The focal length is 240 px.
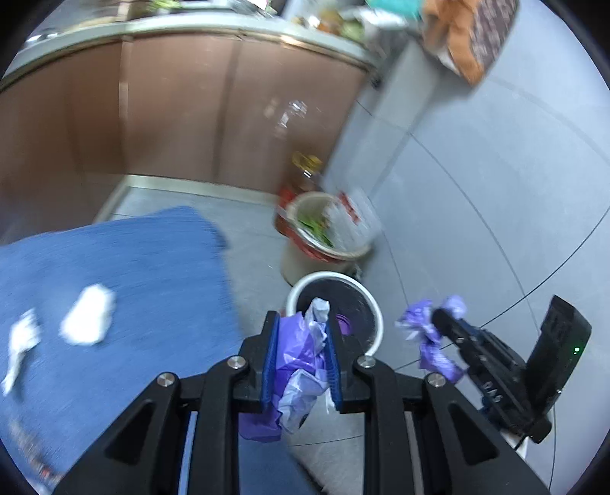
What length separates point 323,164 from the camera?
2.979 feet

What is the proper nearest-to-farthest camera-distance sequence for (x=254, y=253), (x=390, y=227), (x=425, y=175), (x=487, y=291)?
(x=487, y=291)
(x=425, y=175)
(x=390, y=227)
(x=254, y=253)

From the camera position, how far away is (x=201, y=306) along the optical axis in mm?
245

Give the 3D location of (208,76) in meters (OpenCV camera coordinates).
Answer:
(-0.314, -0.611, 0.571)

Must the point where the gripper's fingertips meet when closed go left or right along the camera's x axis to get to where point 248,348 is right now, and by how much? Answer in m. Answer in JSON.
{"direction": "left", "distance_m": 0.021}

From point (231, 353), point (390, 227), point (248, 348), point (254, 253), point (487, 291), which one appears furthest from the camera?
point (254, 253)

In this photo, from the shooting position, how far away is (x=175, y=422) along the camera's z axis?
51mm

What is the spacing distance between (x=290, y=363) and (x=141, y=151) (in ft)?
3.491

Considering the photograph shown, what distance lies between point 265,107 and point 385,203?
1.755ft

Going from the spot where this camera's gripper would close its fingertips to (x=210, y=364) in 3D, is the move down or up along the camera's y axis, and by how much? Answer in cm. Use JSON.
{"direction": "down", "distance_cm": 7.6}

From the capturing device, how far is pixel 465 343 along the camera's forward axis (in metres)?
0.148

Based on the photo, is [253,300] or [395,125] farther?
[253,300]

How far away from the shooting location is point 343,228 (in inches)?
29.08

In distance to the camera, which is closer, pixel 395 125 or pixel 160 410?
pixel 160 410

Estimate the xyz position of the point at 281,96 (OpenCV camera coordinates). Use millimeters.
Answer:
(-69, -552, 669)

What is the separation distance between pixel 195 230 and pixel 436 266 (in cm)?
50.7

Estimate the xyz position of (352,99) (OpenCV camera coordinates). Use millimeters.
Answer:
(182, -558, 682)

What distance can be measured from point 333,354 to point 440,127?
66.3cm

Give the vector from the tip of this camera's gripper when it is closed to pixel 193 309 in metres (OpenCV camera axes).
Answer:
(-0.121, 0.025, 0.109)

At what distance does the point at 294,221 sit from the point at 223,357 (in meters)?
0.484

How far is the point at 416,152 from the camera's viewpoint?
1.926ft

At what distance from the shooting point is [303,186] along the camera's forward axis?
0.872 metres

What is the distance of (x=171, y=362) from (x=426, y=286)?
1.776ft

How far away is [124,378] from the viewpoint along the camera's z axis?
16.5cm

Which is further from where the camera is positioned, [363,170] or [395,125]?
[363,170]

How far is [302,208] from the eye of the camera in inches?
29.16

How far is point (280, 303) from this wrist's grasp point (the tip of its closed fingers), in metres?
0.685
